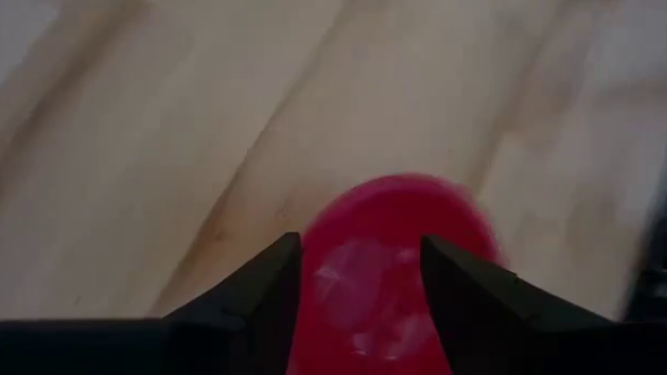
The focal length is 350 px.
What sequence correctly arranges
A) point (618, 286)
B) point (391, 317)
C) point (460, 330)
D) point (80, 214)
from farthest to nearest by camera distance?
1. point (618, 286)
2. point (391, 317)
3. point (80, 214)
4. point (460, 330)

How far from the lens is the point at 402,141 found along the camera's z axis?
0.669ft

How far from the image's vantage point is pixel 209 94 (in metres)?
0.163

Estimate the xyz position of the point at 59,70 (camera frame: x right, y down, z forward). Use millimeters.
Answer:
(-110, -47, 140)

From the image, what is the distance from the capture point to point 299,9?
17.9 cm

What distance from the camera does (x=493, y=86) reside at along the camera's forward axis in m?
0.232

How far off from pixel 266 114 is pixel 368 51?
0.226 ft

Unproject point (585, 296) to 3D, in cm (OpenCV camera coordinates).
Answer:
(20.0, 8.6, 27.3)

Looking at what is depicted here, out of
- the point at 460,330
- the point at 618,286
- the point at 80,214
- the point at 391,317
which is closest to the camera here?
the point at 460,330

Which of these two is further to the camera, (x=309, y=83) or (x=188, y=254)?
(x=309, y=83)

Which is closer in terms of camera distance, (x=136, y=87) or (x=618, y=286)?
(x=136, y=87)

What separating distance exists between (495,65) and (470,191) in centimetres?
8.6

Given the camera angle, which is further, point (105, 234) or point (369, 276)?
point (369, 276)

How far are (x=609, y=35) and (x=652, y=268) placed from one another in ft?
0.680

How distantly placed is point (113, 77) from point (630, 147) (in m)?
0.378

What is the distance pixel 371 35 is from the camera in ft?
0.642

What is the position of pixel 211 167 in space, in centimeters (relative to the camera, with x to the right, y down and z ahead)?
(-5.6, -0.9, 16.3)

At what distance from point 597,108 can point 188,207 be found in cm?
30.8

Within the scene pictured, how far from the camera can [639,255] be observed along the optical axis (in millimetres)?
302

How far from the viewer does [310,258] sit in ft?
0.514

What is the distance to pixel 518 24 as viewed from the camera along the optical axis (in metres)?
0.240

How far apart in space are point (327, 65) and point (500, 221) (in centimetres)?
15.4

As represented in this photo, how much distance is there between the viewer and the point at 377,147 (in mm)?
197
